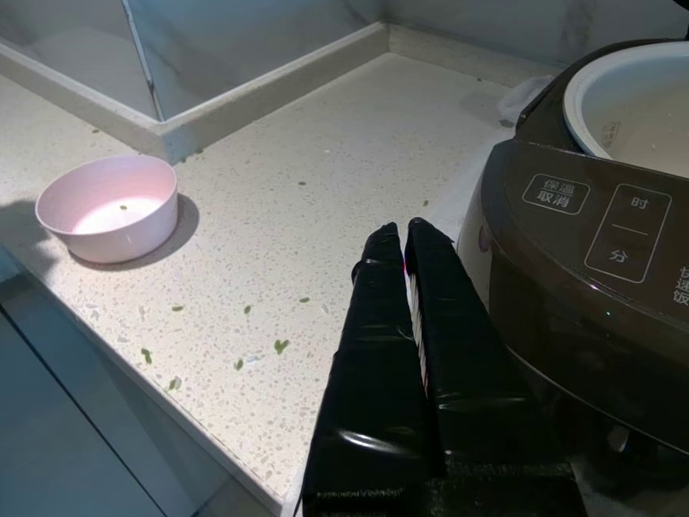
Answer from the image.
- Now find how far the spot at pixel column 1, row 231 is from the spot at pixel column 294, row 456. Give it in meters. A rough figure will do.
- 0.38 meters.
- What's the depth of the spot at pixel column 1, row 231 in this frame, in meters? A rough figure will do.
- 0.50 meters.
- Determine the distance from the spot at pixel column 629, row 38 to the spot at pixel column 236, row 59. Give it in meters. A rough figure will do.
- 0.46 meters.
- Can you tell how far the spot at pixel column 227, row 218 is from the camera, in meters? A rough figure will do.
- 0.51 meters.
